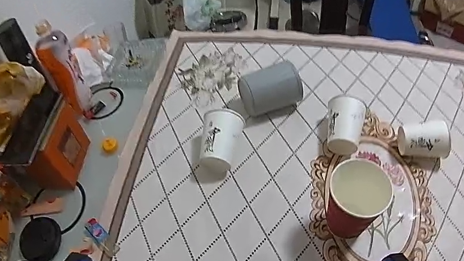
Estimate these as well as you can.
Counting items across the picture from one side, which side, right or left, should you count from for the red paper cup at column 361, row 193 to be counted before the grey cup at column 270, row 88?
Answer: right
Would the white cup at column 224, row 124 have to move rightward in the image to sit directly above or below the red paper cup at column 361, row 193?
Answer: yes
